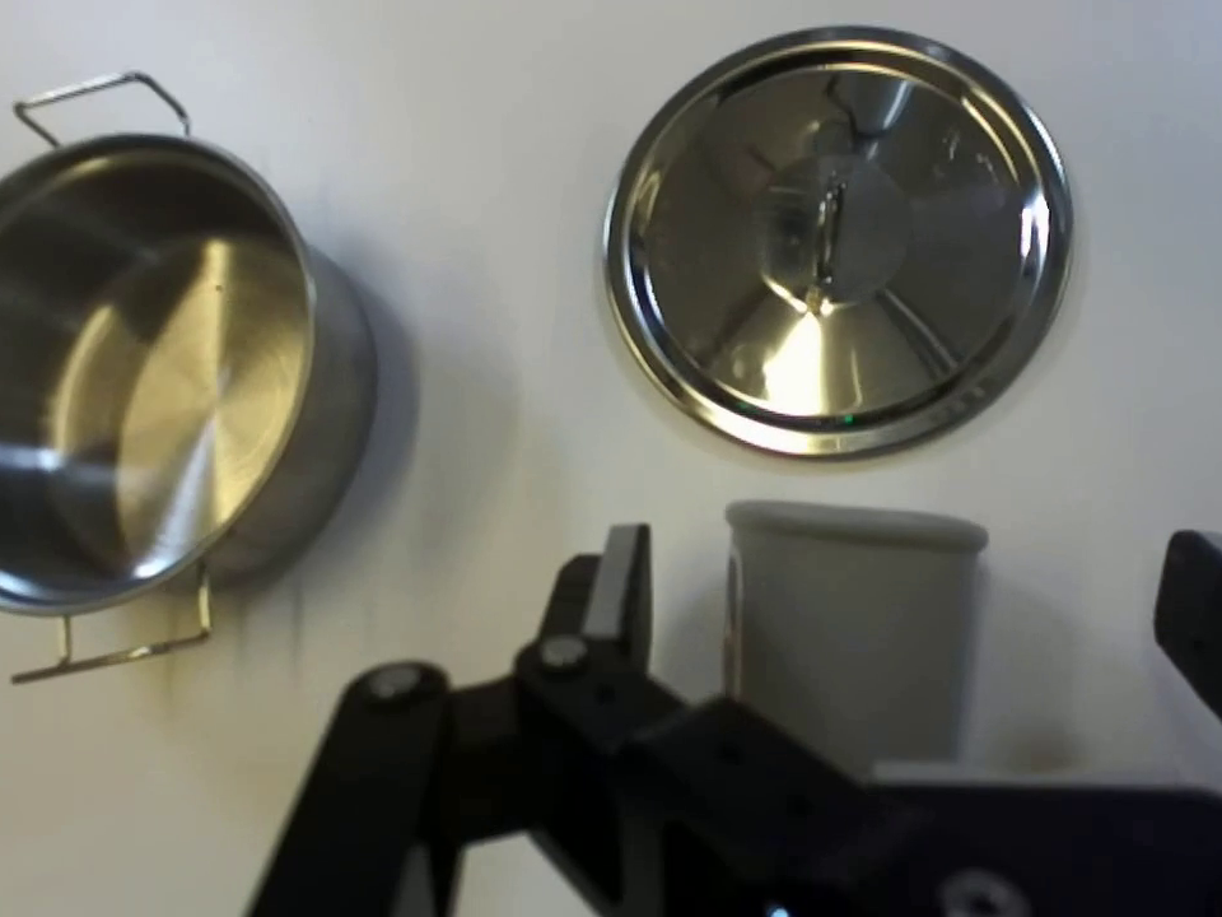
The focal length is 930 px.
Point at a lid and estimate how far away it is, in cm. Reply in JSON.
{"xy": [878, 268], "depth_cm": 19.9}
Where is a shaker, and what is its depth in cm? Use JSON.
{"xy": [854, 625], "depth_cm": 15.0}
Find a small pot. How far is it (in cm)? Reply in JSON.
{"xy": [344, 395], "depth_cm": 19.8}
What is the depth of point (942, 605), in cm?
15.2
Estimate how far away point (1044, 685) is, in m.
0.178
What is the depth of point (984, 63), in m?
0.207
